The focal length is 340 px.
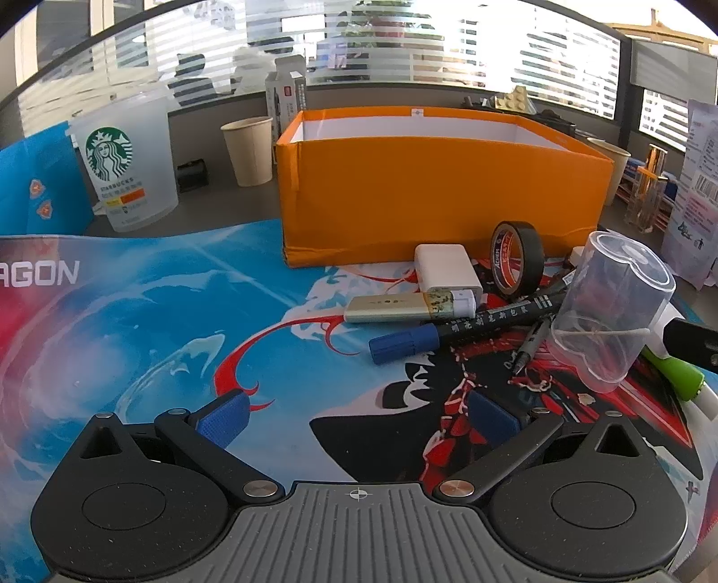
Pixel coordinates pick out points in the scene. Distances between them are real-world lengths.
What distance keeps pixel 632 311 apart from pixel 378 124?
1.133ft

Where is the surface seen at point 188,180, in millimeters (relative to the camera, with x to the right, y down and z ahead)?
(-273, -205, 454)

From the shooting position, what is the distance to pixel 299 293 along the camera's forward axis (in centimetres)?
24.6

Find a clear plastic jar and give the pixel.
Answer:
[610, 314]

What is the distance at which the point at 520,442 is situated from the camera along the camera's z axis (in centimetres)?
7.5

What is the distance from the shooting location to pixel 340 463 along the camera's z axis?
0.147 m

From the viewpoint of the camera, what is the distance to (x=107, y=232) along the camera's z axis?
37.5 centimetres

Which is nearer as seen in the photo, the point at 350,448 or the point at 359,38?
the point at 350,448

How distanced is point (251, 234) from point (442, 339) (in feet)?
0.741

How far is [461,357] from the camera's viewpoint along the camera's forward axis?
195 millimetres

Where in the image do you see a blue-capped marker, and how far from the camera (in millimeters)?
(462, 325), 189 millimeters

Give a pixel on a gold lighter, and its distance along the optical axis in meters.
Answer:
(395, 308), 0.205 meters

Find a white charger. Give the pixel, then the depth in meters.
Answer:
(446, 273), 0.223 meters

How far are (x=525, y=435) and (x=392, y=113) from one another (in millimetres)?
390

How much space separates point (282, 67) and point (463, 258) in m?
0.434

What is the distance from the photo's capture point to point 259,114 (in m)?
0.469

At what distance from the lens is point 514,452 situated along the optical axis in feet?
0.233

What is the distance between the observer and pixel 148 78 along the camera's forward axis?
1.294 feet

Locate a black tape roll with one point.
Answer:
(515,260)

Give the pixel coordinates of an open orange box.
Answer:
(439,189)

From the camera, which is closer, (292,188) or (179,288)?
(292,188)

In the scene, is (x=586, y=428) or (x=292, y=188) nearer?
(x=586, y=428)

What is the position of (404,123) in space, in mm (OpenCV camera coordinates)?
(55, -229, 366)
